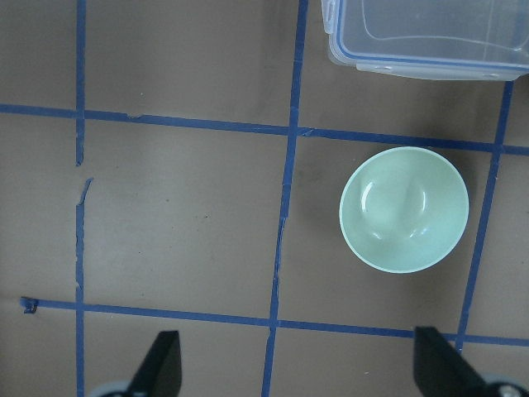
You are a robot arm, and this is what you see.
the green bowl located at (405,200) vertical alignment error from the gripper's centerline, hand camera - up: 2.3 centimeters
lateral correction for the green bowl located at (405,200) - right
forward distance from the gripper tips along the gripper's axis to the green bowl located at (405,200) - 29.5 centimeters
